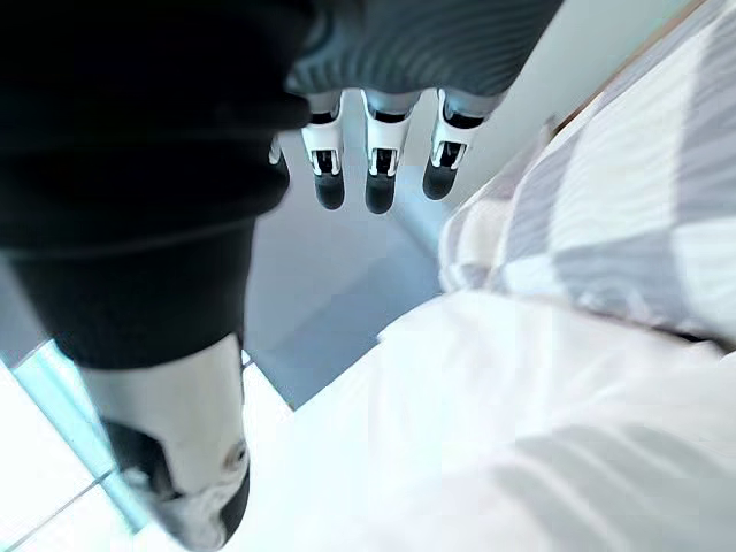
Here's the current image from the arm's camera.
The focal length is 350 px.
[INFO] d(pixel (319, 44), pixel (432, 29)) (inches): 0.8
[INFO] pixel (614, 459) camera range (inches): 5.6
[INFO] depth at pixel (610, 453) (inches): 5.7
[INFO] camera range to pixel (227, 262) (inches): 2.4
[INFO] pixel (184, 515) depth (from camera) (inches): 3.0
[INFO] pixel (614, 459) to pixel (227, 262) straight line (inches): 6.6
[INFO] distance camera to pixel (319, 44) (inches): 2.4
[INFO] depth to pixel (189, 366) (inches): 2.5
